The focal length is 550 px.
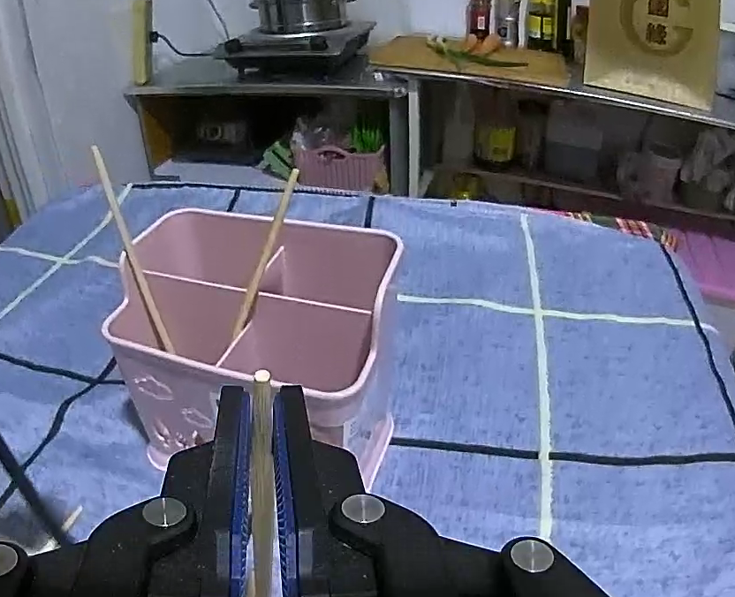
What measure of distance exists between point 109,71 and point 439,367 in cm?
121.6

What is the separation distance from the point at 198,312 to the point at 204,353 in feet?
0.097

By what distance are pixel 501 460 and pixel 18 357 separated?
0.393 m

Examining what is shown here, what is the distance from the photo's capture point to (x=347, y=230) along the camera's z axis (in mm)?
297

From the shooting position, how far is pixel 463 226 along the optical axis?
0.555m

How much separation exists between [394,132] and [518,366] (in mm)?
877

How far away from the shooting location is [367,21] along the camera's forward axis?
1469 mm

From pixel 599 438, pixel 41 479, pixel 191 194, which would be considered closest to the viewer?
pixel 41 479

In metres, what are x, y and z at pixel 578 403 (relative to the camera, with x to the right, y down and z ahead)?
(0.155, 0.075, 0.370)

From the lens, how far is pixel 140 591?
6.0cm

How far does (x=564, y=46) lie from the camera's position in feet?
4.237

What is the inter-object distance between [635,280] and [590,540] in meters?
0.288

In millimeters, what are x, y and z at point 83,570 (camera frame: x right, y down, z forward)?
(-36, 38, 60)

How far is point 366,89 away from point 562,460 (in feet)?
3.122

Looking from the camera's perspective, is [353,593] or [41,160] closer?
[353,593]

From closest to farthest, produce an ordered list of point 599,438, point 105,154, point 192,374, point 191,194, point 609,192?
point 192,374
point 599,438
point 191,194
point 105,154
point 609,192

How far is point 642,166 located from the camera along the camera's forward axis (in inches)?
52.25

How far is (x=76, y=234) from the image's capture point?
563mm

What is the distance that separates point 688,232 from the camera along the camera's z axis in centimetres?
131.1

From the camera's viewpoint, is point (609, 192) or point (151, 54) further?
point (609, 192)

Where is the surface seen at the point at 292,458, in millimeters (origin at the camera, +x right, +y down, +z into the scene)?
(-13, 29, 94)

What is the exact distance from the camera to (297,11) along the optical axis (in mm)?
1195

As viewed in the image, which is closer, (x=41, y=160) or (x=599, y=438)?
(x=599, y=438)
